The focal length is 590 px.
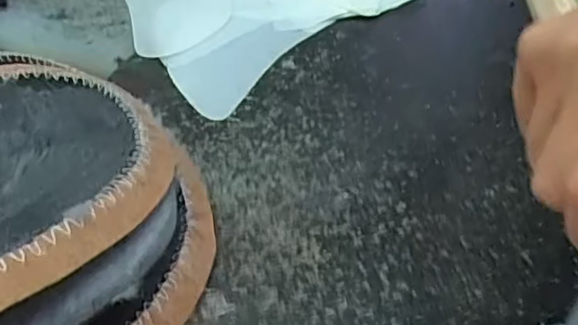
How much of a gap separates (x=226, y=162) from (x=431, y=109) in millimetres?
124

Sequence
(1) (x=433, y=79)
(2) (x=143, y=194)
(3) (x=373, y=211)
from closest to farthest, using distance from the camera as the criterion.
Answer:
(2) (x=143, y=194)
(3) (x=373, y=211)
(1) (x=433, y=79)

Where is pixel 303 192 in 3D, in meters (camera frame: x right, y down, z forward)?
(0.007, 0.014, 0.285)

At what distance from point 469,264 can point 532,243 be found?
3.3 centimetres

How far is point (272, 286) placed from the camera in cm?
23.9

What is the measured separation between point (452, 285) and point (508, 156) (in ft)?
0.315

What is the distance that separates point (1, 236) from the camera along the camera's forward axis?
19.3 centimetres

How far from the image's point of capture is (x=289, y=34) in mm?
403

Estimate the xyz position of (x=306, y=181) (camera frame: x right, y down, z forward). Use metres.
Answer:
(0.008, 0.009, 0.290)

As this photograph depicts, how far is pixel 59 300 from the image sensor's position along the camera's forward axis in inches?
7.20

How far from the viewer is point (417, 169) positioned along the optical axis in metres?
0.299

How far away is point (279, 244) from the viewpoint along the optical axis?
25.7 cm

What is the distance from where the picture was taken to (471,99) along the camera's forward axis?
349mm

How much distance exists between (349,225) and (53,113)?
142 mm

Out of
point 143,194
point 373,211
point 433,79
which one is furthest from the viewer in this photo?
point 433,79

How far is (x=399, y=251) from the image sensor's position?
0.839 feet

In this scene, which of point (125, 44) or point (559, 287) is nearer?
point (559, 287)

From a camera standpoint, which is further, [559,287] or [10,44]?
[10,44]

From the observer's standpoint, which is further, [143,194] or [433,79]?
[433,79]

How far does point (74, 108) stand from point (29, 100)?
24mm

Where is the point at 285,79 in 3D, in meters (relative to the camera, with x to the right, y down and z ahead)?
(-0.002, -0.049, 0.359)

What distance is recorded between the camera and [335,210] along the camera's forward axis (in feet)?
0.901

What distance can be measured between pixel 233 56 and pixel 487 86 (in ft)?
0.521
